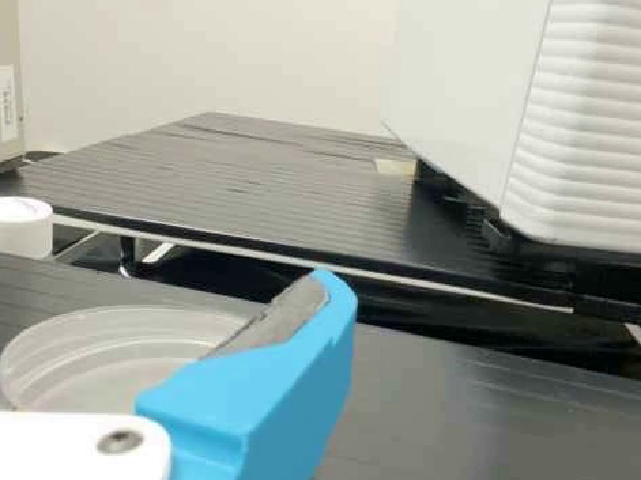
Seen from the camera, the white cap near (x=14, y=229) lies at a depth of 32.4 centimeters.
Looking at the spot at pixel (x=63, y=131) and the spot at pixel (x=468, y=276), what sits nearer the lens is the spot at pixel (x=468, y=276).
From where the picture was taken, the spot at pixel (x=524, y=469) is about 19.5 centimeters away.
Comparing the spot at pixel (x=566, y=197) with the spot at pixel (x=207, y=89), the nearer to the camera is the spot at pixel (x=566, y=197).
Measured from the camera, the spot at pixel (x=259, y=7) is 111.3 centimeters away.
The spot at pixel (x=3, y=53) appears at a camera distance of 38.9 centimeters.
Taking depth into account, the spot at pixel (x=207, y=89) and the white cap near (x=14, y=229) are 89.9 centimeters apart.
